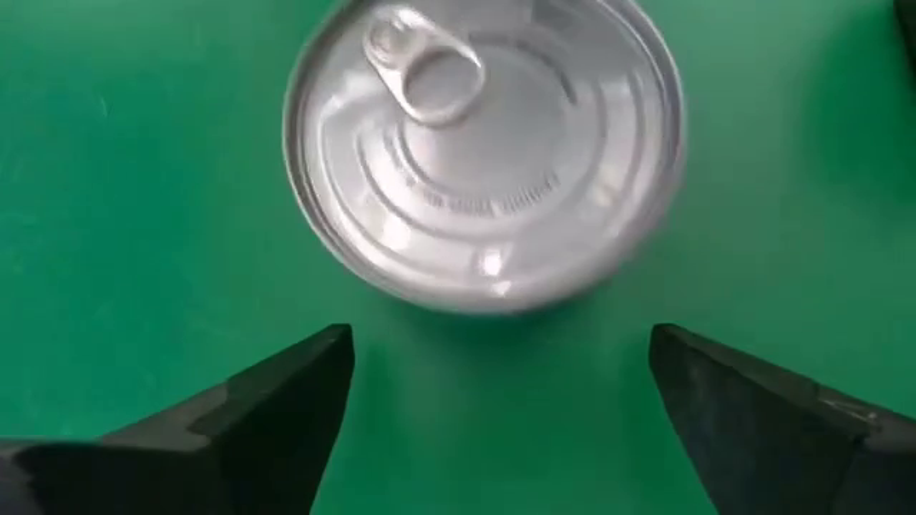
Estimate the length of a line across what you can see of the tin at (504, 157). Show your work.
Physical size ≈ 7.8 cm
Edge pixels: (284, 157), (683, 157)
Size in the image = 683 - 284 = 399 px
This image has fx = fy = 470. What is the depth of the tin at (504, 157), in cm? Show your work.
Depth = focal length × physical size / size in the image = 470 × 7.8 / 399 = 9.2 cm
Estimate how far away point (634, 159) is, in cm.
8.6
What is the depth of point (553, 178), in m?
0.087
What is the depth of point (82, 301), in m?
0.129
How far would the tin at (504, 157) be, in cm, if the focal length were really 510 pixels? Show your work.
Depth = focal length × physical size / size in the image = 510 × 7.8 / 399 = 10.0 cm
